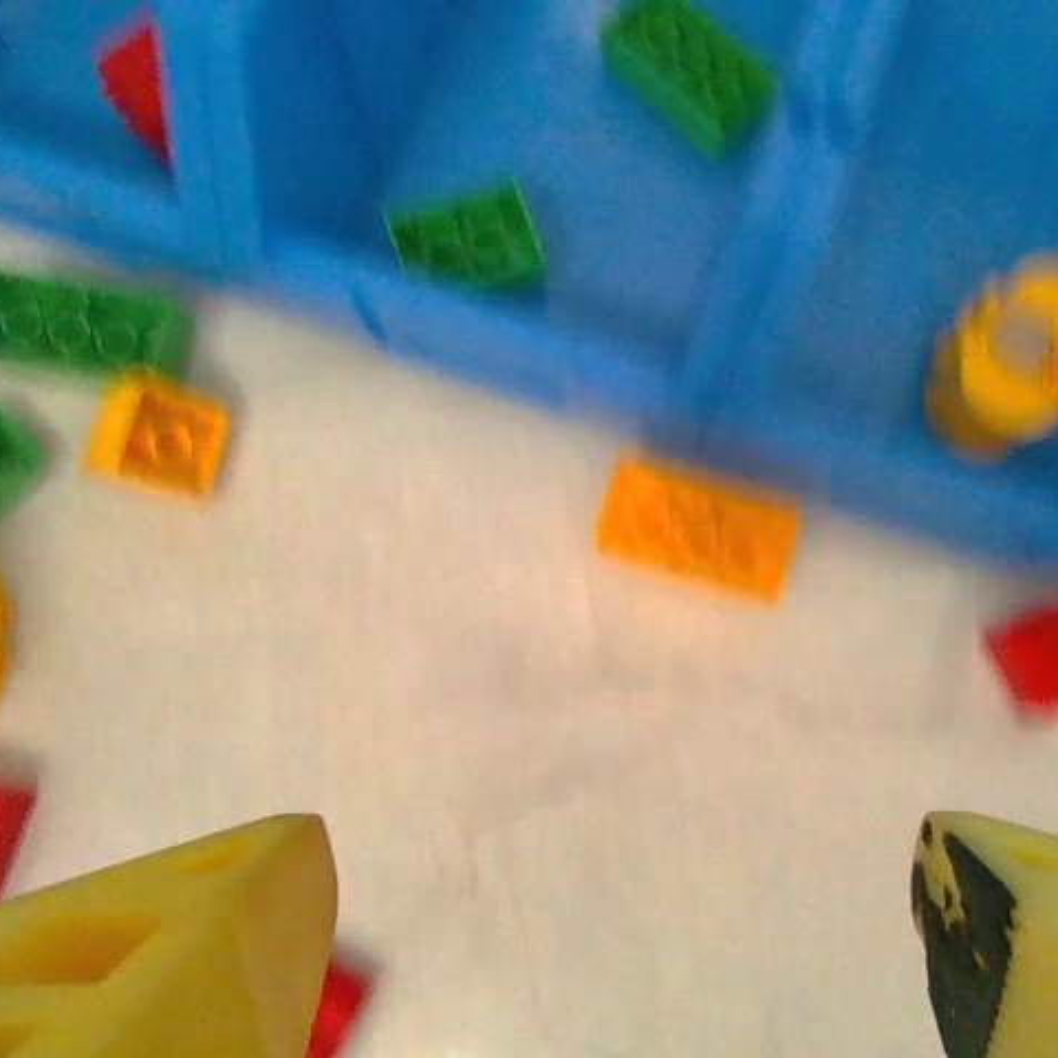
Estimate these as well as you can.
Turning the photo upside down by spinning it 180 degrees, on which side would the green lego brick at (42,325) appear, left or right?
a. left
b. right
b
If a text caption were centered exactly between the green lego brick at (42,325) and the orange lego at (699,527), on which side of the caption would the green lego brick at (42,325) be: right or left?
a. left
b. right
a
